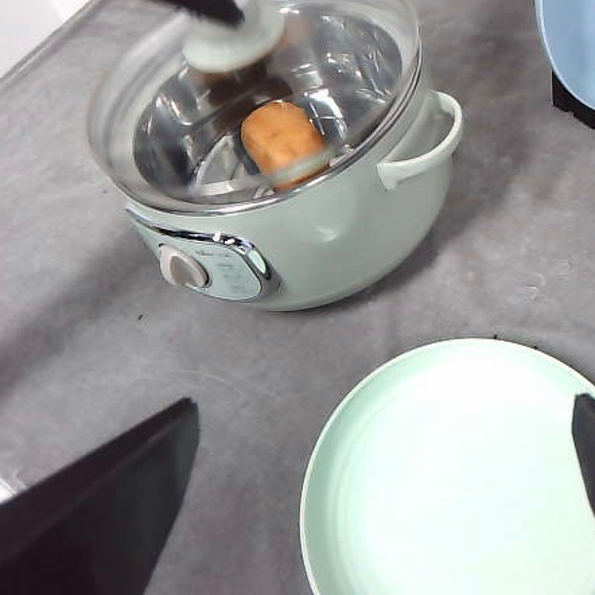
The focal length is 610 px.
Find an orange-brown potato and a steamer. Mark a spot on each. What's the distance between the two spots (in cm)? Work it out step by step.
Orange-brown potato: pixel (284, 140), depth ~ 45.5 cm
Steamer: pixel (334, 240), depth ~ 40.0 cm
Difference in the image plane ~ 8.8 cm
Depth difference = 45.5 - 40.0 = 5.5 cm
Distance = sqrt(difference in the image plane**2 + depth difference**2) = sqrt(8.8**2 + 5.5**2) = 10.4 cm
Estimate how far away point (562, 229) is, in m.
0.47
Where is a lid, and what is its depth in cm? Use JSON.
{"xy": [334, 58], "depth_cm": 51.2}
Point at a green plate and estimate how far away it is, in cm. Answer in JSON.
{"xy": [469, 489], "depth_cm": 36.7}
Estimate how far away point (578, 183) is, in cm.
48.8
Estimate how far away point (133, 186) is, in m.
0.41
